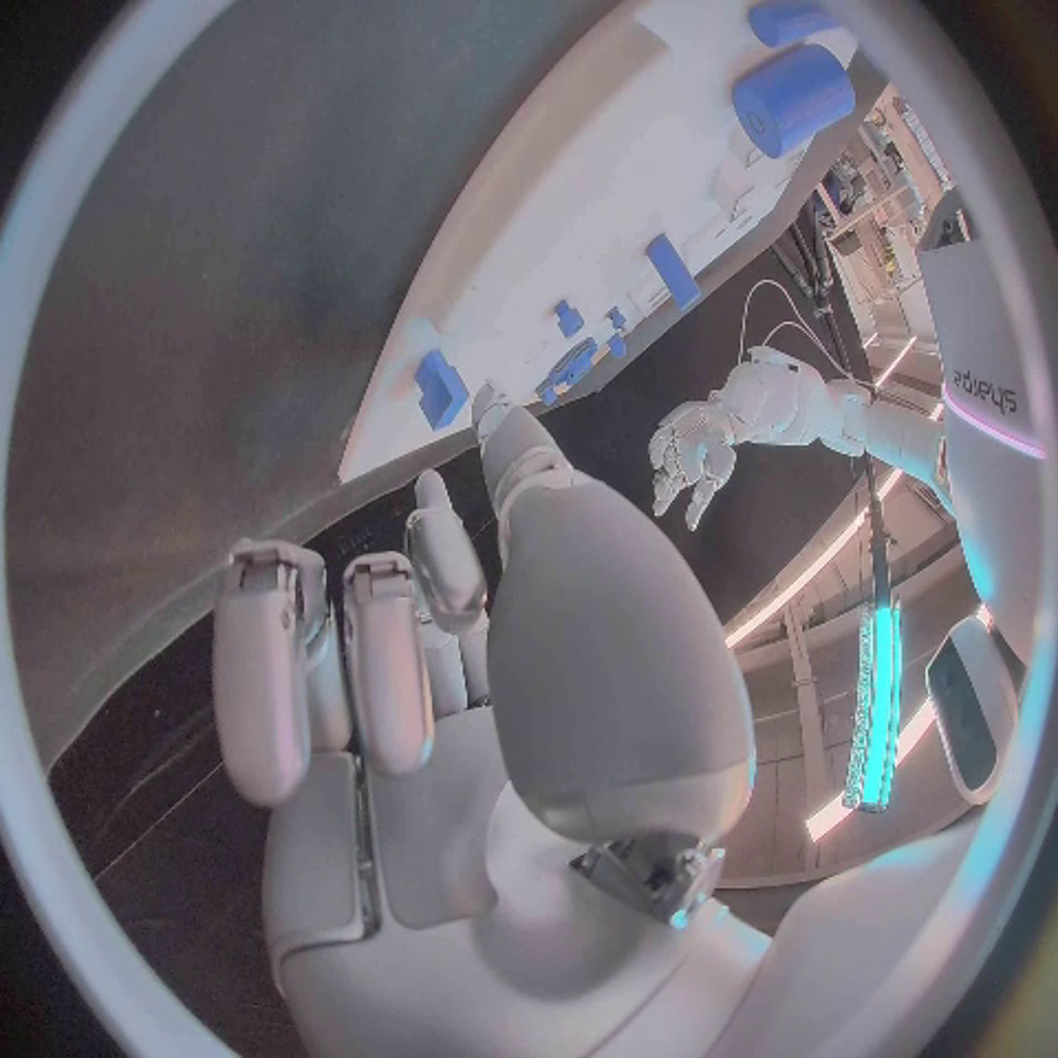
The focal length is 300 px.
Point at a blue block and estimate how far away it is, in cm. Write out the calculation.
Location: (441, 397)
Edges: (421, 397), (458, 378)
Span in pixels = √((458 − 421)² + (397 − 378)²) = 42 px
Real span ≈ 1.9 cm
Distance = focal length × real span ÷ span in pixels = 300 × 1.9 ÷ 42 = 13.6 cm
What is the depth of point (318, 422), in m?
0.112
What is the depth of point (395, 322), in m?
0.098
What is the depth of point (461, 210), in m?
0.070
